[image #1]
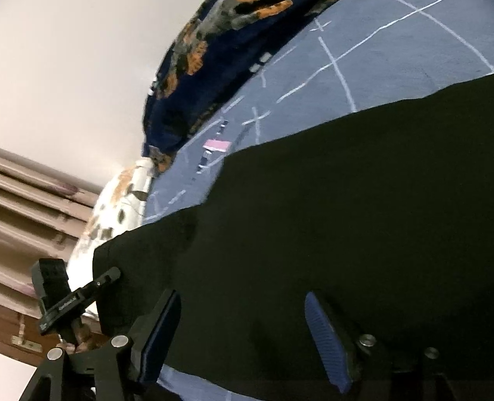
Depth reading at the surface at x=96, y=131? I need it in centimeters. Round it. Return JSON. {"value_cm": 77}
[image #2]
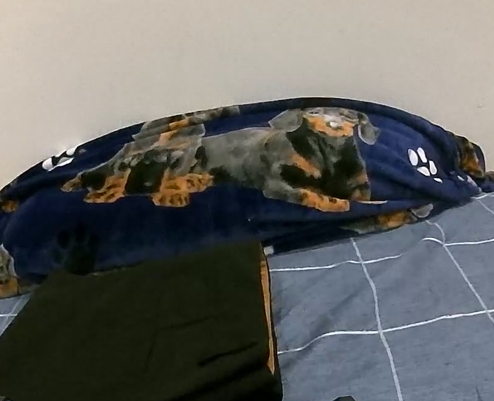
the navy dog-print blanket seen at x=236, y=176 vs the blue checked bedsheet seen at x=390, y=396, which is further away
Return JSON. {"value": "navy dog-print blanket"}
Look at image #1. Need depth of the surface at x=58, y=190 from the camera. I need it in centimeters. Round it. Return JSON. {"value_cm": 91}
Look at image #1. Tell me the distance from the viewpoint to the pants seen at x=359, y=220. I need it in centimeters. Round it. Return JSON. {"value_cm": 12}
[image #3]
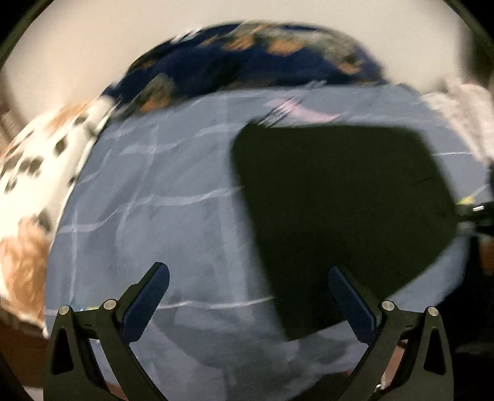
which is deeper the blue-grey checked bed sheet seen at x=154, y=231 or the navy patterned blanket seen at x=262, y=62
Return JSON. {"value": "navy patterned blanket"}
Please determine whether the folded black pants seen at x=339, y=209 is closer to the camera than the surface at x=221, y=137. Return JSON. {"value": true}
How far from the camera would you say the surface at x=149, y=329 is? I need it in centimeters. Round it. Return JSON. {"value_cm": 14}
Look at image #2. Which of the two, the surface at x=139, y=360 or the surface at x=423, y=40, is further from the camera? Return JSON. {"value": "surface at x=423, y=40"}
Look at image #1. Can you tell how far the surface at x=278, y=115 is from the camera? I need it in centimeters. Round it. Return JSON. {"value_cm": 26}
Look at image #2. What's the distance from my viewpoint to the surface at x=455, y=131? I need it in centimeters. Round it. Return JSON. {"value_cm": 61}
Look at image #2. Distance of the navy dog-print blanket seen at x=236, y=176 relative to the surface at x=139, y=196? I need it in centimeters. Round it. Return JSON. {"value_cm": 13}
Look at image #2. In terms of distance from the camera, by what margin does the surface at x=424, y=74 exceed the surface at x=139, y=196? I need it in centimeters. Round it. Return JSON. {"value_cm": 11}
